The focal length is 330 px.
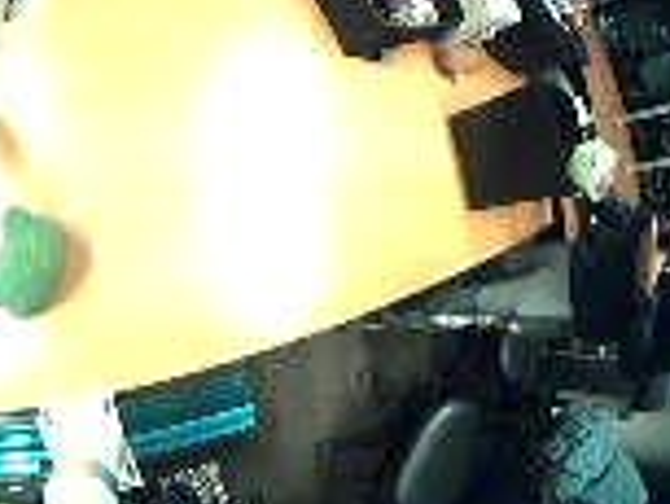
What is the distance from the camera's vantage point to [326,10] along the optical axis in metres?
0.605

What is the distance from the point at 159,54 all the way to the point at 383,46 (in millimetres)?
481

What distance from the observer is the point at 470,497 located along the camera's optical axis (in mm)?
1232

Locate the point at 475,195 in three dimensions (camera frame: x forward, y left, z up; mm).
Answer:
(814, -371, 148)

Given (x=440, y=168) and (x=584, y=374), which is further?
(x=584, y=374)

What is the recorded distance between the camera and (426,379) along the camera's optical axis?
1.803m

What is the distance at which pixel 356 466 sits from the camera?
1538 millimetres

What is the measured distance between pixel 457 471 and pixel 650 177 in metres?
3.551

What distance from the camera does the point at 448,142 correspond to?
0.827 meters

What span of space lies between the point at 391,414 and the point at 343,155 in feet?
4.947

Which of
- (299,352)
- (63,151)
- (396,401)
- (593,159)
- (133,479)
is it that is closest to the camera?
(63,151)

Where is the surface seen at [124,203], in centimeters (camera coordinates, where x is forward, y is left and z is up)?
(43.3, 31.1, 6.6)

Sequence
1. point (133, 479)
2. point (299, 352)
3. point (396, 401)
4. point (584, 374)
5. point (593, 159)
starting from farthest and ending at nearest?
point (584, 374), point (396, 401), point (299, 352), point (593, 159), point (133, 479)

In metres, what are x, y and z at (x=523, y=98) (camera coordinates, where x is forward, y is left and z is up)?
(0.630, -0.431, 0.346)

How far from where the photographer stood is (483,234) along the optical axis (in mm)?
895

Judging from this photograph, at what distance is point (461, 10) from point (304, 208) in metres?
0.684

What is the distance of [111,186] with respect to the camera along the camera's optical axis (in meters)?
0.422

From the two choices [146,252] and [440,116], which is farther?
[440,116]

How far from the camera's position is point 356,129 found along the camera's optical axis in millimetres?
661

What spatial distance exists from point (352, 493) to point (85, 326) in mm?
1678

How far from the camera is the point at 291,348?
4.564 feet

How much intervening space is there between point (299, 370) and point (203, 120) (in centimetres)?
117.3

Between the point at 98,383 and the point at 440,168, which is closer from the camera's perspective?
the point at 98,383
